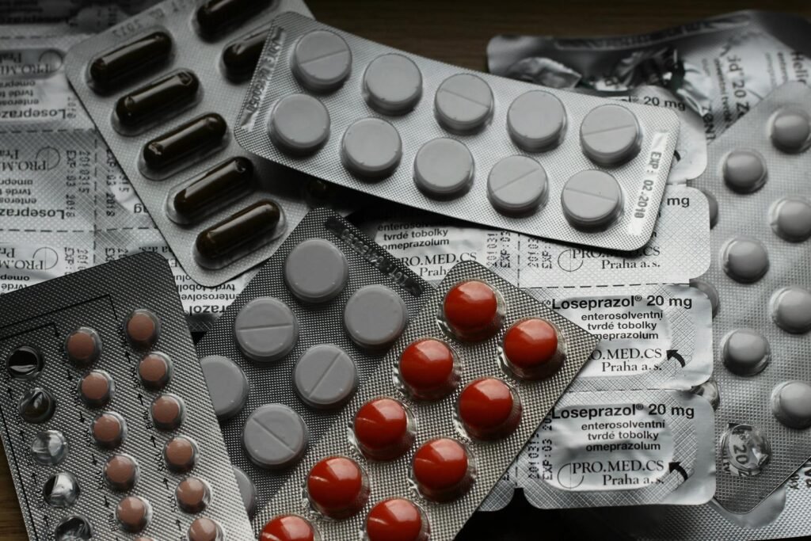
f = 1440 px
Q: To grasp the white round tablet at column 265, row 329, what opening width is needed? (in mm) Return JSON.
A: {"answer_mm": 13}
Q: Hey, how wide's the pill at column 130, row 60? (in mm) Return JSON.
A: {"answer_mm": 7}
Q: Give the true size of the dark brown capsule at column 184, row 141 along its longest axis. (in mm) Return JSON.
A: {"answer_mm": 19}
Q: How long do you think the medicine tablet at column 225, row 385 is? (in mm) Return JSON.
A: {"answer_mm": 13}
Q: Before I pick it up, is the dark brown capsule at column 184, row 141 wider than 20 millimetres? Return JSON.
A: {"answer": false}
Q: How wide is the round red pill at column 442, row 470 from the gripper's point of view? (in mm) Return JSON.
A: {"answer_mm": 12}
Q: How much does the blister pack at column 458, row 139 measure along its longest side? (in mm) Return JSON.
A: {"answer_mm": 89}
